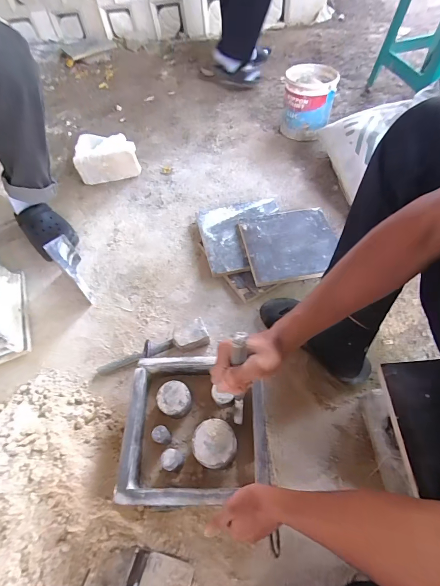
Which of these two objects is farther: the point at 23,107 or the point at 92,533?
the point at 23,107

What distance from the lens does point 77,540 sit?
54.3 centimetres

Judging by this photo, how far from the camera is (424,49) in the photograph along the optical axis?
135.5cm

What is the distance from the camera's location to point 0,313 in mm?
717

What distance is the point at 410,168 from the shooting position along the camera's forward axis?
0.438 m

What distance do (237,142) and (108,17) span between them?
1.153 metres

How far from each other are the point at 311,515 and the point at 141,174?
103.9 centimetres

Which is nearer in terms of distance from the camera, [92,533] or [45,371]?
[92,533]

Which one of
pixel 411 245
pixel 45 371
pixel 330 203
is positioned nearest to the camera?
pixel 411 245

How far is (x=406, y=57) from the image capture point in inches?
54.18

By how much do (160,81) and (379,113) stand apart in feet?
3.491

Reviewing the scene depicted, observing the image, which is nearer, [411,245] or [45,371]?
[411,245]

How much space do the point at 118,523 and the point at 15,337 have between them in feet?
1.458

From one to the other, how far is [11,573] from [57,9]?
2.212m

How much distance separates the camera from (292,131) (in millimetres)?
1150

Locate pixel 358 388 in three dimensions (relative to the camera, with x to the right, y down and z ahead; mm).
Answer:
(297, 205, 664)

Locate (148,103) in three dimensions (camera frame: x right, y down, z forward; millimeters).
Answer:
(-297, -797, 1314)

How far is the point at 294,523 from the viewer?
1.262 ft

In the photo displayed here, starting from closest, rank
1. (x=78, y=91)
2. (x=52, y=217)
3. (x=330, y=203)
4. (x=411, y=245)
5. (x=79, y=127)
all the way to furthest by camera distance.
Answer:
(x=411, y=245) → (x=52, y=217) → (x=330, y=203) → (x=79, y=127) → (x=78, y=91)

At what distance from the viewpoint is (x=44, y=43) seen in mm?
1710

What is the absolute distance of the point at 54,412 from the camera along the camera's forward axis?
25.72 inches

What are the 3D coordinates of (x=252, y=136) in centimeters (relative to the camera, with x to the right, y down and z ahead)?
(12.7, -60.2, 119.8)

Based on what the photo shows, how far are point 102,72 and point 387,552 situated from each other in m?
1.929
